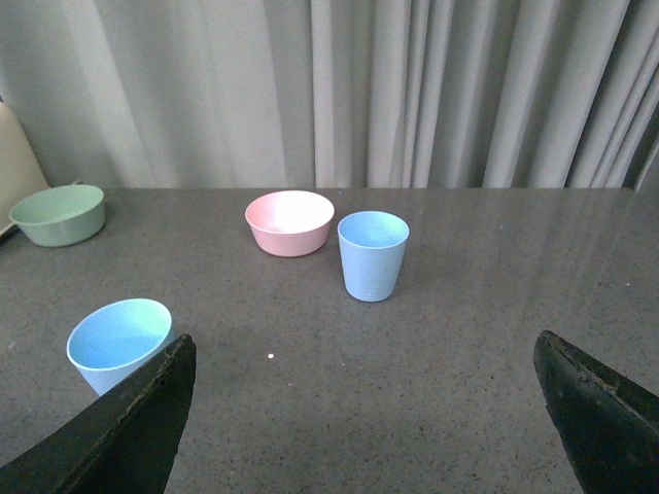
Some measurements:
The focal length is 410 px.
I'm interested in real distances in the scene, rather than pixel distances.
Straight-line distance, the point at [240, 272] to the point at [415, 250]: 23.5 cm.
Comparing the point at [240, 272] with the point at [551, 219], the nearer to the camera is the point at [240, 272].
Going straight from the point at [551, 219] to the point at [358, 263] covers 37.3 cm.
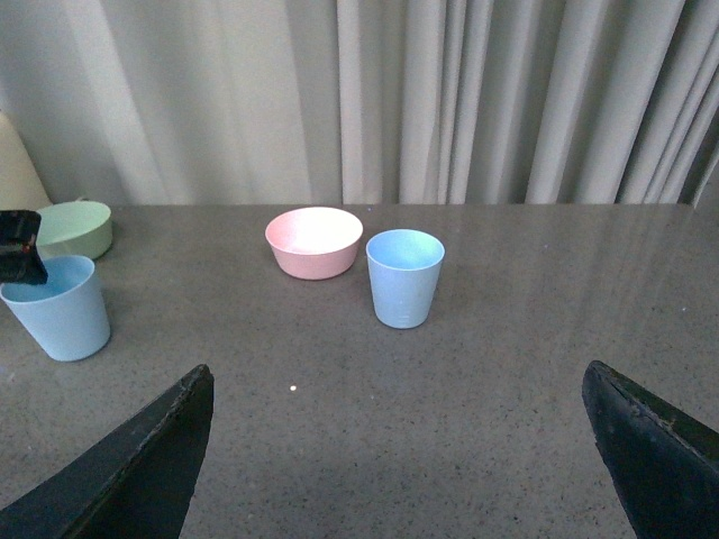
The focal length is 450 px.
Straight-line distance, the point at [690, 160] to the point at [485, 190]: 30.0 cm.
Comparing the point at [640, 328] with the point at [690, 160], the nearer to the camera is the point at [640, 328].
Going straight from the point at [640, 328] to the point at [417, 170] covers 37.5 cm.
